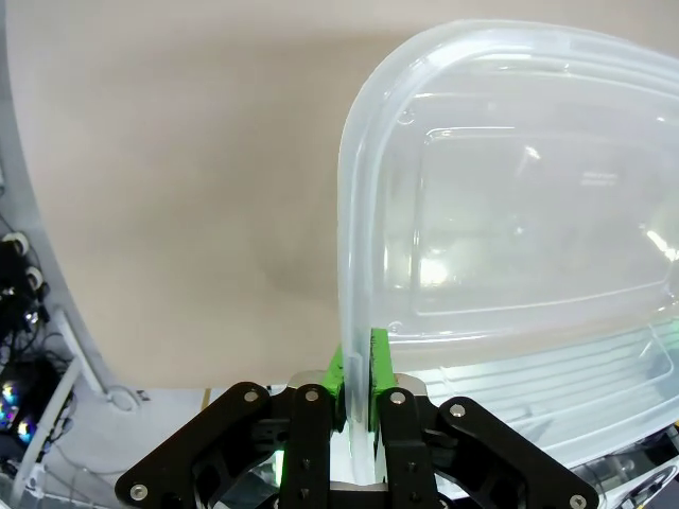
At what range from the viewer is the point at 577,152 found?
18.2 centimetres

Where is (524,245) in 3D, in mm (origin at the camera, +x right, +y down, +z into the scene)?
(110, -9, 211)

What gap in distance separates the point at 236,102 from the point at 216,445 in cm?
14.7

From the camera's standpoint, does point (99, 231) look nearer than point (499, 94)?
No

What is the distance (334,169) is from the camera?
0.187 meters

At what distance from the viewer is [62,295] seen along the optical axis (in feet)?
4.087

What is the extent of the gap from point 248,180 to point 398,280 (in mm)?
98

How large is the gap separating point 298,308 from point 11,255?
5.007 ft

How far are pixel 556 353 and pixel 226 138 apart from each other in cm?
27.1

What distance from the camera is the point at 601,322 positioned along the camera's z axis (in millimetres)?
247

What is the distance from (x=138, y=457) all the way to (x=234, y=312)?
217.0 centimetres

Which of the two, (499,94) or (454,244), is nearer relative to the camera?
(499,94)

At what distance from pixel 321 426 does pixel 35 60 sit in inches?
8.85

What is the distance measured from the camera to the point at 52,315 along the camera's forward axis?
1.288 m

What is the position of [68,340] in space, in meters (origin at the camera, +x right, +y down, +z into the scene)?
(-1.159, 0.346, 1.334)

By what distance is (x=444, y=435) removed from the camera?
9.8cm

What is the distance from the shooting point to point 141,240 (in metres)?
0.198

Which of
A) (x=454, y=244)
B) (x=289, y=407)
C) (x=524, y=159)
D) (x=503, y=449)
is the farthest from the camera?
(x=454, y=244)

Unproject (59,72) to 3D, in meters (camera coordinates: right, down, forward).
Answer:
(-0.147, -0.099, 0.146)

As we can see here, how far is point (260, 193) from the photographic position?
19.1cm

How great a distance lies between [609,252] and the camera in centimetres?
21.8

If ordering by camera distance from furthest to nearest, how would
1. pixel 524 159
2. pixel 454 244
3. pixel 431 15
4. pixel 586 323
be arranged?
1. pixel 586 323
2. pixel 454 244
3. pixel 524 159
4. pixel 431 15

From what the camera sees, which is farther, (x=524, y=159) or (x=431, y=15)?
(x=524, y=159)
